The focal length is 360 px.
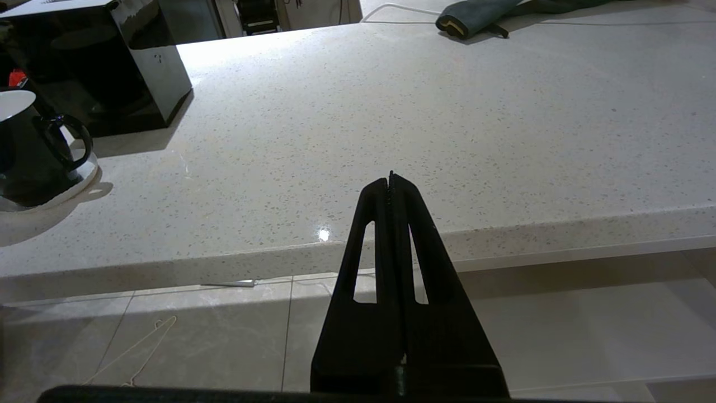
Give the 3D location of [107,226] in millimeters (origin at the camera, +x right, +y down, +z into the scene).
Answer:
(-239, 25, 339)

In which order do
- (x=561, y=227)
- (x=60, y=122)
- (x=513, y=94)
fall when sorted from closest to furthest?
(x=561, y=227) → (x=60, y=122) → (x=513, y=94)

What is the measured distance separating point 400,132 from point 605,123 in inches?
8.80

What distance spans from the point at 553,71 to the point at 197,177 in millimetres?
466

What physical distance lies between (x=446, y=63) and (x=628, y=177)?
0.967ft

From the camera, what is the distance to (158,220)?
337 mm

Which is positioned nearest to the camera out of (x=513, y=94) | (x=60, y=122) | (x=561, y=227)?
(x=561, y=227)

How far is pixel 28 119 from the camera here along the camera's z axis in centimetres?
33.9

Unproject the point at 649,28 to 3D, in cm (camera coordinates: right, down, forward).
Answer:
(46.3, -27.3, 56.2)

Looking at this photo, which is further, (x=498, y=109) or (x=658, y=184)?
(x=498, y=109)

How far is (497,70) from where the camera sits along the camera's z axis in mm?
493

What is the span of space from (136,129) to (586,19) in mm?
732

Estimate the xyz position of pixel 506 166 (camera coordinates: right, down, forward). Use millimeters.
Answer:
(144, -33, 347)

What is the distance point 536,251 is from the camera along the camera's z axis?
311 mm

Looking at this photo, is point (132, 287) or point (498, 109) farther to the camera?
point (498, 109)

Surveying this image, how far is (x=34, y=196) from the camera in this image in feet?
1.182

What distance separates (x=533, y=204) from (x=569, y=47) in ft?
1.155

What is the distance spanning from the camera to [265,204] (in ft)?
1.114

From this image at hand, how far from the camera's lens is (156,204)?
14.05 inches

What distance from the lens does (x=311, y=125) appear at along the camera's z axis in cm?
43.9

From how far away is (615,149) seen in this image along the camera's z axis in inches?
13.90

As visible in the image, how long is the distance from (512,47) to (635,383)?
0.510 m

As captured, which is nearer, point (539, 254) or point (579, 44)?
point (539, 254)
